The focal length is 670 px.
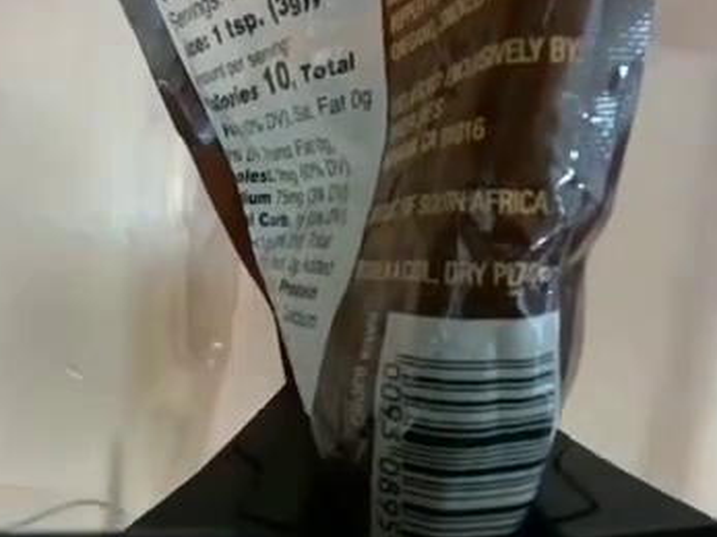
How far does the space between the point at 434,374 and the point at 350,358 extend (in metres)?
0.01

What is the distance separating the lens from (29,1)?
13.4 centimetres

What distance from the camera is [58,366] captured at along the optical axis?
14.2cm

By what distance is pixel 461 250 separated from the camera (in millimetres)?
61

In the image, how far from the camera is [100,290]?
0.14 metres

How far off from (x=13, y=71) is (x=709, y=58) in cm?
14.7

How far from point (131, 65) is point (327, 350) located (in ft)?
0.30

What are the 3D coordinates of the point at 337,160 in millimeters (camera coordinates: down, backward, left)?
(-13, -79, 2)

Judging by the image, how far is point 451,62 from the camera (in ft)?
0.22

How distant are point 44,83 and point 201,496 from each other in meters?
0.11

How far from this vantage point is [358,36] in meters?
0.08

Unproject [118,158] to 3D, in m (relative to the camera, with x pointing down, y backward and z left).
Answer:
(-0.023, -0.139, 0.050)

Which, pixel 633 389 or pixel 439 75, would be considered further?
pixel 633 389

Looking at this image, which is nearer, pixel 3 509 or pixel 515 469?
pixel 515 469

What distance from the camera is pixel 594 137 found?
0.06m

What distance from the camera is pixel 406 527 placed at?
2.56 inches

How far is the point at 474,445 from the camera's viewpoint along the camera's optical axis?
6.2 centimetres

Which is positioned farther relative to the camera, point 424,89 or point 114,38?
point 114,38

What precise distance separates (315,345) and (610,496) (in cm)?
3.5

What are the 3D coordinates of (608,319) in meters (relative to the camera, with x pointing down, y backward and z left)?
(0.011, -0.152, -0.055)
